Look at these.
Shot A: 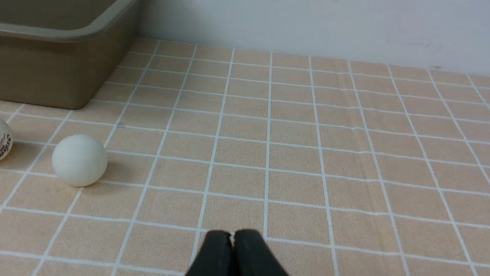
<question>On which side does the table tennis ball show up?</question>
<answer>Left</answer>
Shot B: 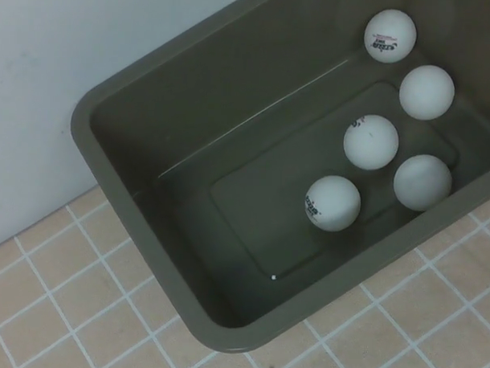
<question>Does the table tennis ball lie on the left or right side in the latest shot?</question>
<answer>Right</answer>
